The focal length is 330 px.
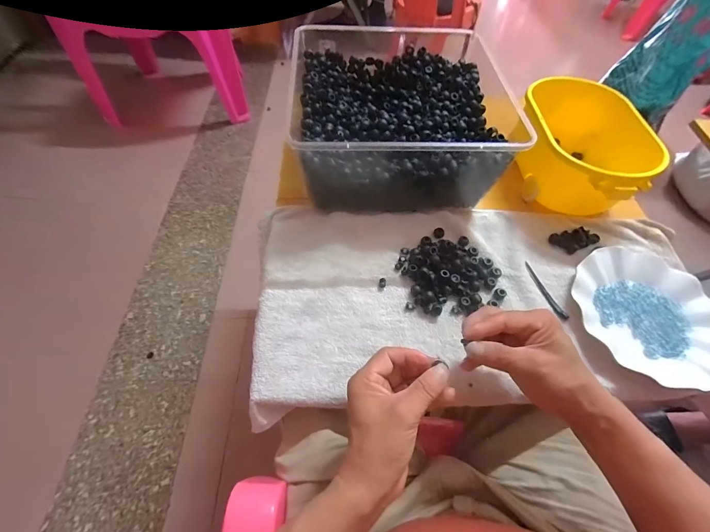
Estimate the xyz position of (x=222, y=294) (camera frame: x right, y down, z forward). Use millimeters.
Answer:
(-392, 85, 963)

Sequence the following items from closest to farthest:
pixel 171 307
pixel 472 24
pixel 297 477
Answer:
1. pixel 297 477
2. pixel 171 307
3. pixel 472 24

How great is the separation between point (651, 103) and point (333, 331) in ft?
5.148

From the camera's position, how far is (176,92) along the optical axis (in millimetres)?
1665

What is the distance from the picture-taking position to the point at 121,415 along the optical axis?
780mm

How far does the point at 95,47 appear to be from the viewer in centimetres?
131.8

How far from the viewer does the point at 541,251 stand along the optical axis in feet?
1.564

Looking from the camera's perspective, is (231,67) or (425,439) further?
(231,67)

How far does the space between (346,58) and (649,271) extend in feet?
1.859

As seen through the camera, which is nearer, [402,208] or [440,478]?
[440,478]

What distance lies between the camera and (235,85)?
4.382ft

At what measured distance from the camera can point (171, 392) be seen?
2.708ft

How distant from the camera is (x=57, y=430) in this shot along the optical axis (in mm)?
1089

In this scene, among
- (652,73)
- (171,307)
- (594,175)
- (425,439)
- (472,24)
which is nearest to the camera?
(594,175)

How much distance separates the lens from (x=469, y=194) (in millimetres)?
535

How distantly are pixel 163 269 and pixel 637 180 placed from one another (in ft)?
3.745

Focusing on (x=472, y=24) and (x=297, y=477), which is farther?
(x=472, y=24)

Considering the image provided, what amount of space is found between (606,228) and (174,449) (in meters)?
0.979

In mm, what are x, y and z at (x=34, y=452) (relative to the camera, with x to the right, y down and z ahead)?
(-933, 543, 948)

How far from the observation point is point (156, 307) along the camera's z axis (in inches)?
37.03

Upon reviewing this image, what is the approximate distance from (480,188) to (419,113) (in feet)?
0.522

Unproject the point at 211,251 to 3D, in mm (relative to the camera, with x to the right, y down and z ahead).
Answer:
(-466, -48, 1054)

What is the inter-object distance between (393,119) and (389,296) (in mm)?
259
